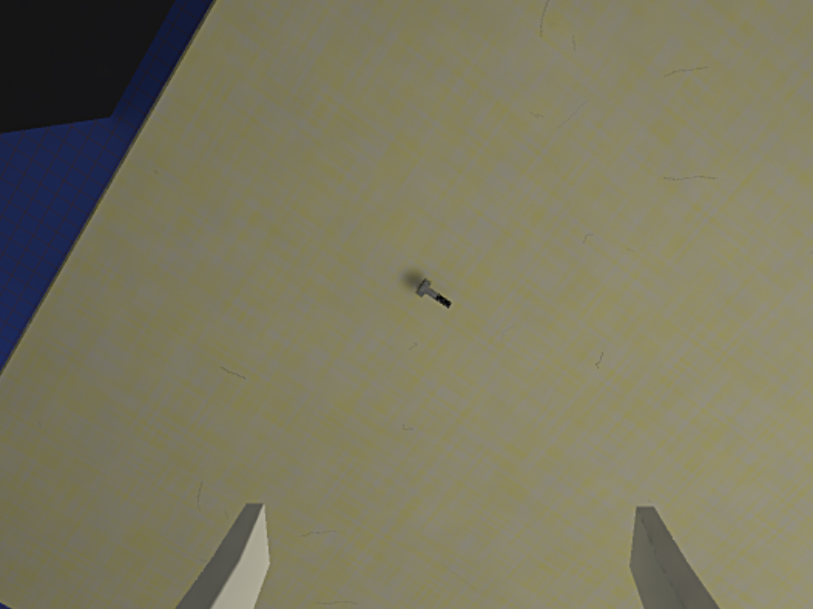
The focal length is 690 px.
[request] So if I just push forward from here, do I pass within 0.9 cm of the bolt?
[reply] no
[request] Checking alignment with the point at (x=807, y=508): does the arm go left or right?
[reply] right
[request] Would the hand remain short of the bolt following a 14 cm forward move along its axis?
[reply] yes
